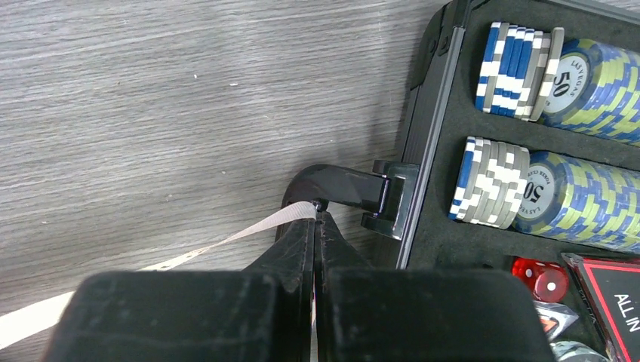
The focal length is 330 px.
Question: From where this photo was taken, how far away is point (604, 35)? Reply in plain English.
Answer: The distance between the lens and point (604, 35) is 14.7 centimetres.

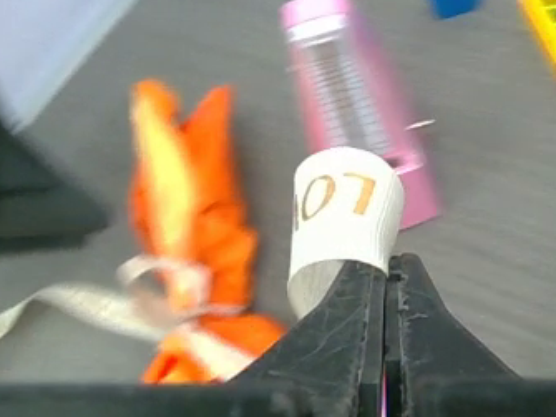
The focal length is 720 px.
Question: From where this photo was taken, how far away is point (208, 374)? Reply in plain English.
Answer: The distance between the lens and point (208, 374) is 49.0 centimetres.

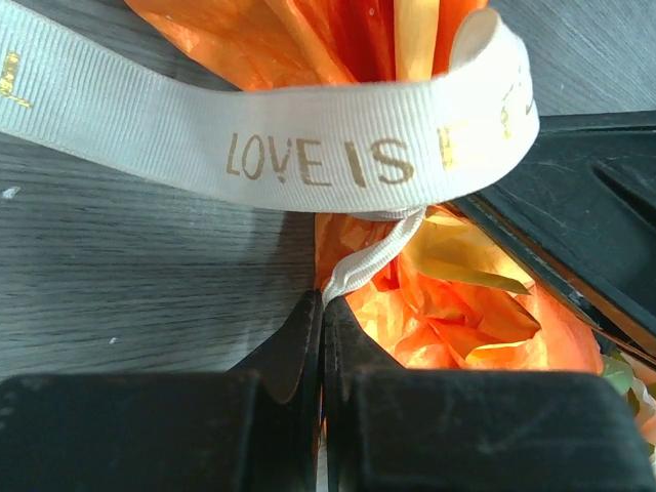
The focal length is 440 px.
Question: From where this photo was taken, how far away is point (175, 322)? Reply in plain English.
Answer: The distance between the lens and point (175, 322) is 13.0 centimetres.

